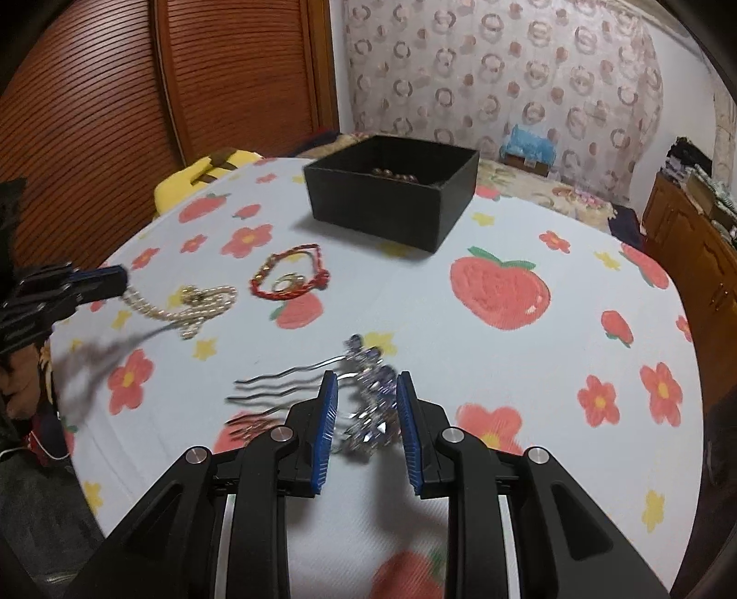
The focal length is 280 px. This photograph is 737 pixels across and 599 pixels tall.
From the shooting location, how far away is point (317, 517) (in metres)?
0.103

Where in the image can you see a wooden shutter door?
(138, 83)

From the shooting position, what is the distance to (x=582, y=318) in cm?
16.4

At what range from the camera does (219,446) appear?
0.415 feet

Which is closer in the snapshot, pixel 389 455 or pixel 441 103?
pixel 389 455

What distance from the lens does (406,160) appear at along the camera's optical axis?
29.0 centimetres

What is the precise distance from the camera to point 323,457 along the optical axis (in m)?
0.076

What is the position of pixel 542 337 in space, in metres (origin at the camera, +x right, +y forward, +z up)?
(0.114, 0.159, -0.017)

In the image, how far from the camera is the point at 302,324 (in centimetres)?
18.0

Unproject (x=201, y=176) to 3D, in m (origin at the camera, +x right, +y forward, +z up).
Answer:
(-0.447, 0.606, 0.363)

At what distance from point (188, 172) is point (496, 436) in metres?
0.817

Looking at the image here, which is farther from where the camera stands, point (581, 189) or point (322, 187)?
point (581, 189)

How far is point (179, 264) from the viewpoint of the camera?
24.4cm

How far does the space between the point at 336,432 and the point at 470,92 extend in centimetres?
214.2

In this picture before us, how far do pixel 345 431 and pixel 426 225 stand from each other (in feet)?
0.503

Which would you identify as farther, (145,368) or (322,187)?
(322,187)

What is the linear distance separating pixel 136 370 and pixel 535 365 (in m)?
0.276

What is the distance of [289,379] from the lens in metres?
0.154
